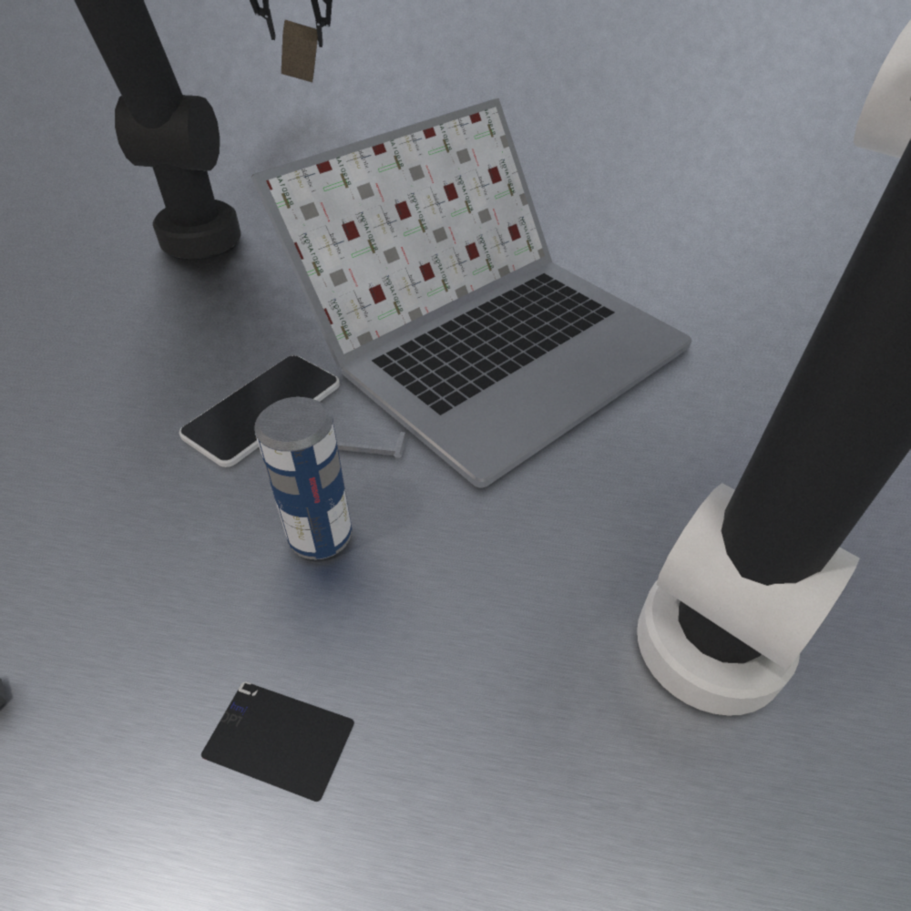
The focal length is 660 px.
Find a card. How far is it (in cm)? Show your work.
Pixel: (279, 741)
Endpoints: (222, 717), (337, 761)
Span in the image = sqrt((337 - 222)**2 + (761 - 717)**2) = 123 px
Actual span ~ 8.5 cm
Distance = focal length * actual span / span in the image = 660 * 8.5 / 123 = 45.6 cm
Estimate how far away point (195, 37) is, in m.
1.533
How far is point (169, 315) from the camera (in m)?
0.763
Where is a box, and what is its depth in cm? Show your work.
Pixel: (299, 50)
Endpoints: (295, 77), (301, 25)
Span in the image = sqrt((301 - 295)**2 + (77 - 25)**2) = 52 px
Actual span ~ 9.4 cm
Distance = focal length * actual span / span in the image = 660 * 9.4 / 52 = 119.3 cm
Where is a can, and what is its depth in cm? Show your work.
Pixel: (305, 475)
Endpoints: (271, 485), (341, 471)
Span in the image = sqrt((341 - 271)**2 + (485 - 471)**2) = 71 px
Actual span ~ 5.0 cm
Distance = focal length * actual span / span in the image = 660 * 5.0 / 71 = 46.5 cm
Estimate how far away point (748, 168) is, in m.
1.054
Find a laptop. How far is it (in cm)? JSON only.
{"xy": [455, 291], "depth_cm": 75.2}
